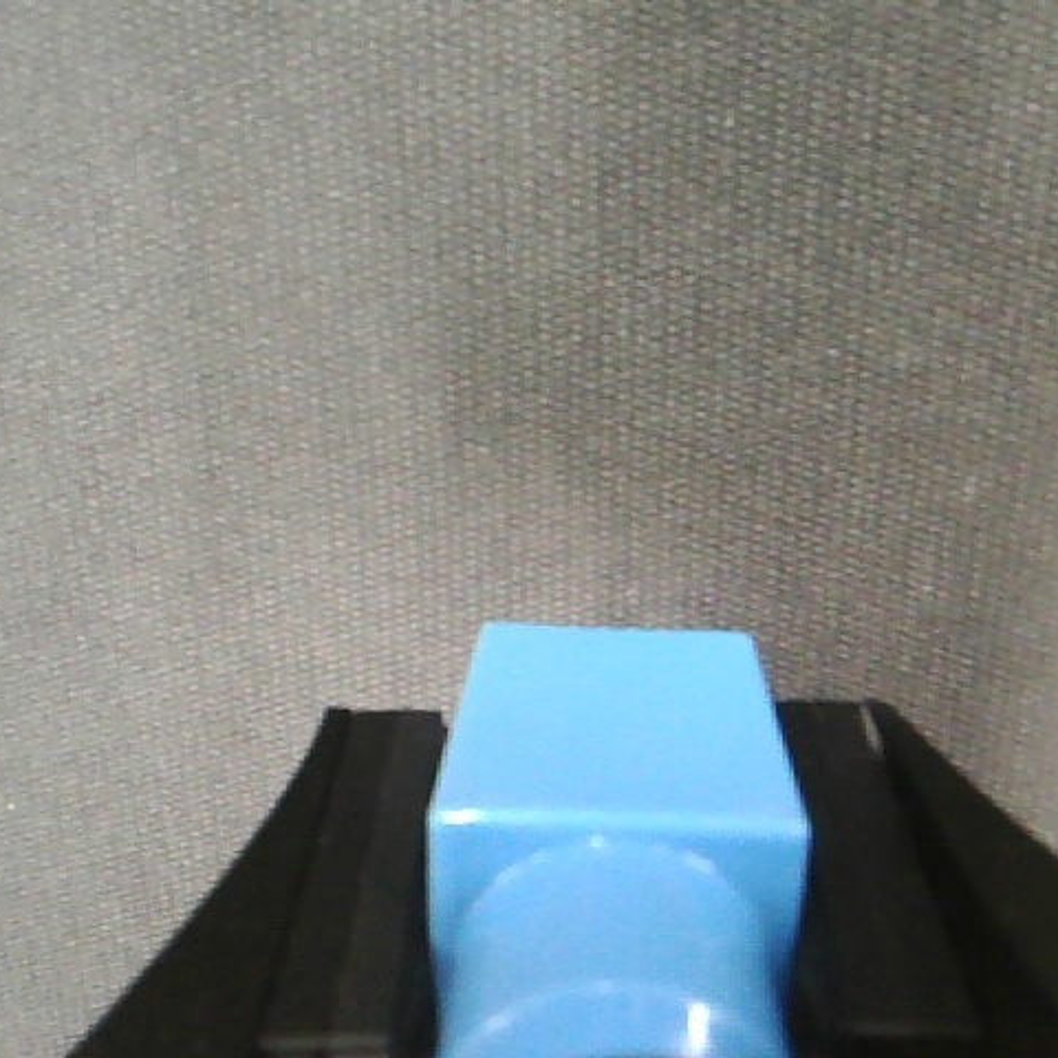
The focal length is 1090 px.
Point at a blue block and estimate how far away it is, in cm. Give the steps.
Location: (620, 827)
Opposite edges: (428, 840), (807, 840)
Apparent size = 807 - 428 = 379 px
Physical size: about 2.8 cm
Depth = focal length * physical size / apparent size = 1090 * 2.8 / 379 = 8.1 cm
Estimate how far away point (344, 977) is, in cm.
7.3
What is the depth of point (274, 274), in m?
0.169
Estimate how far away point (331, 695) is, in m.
0.184
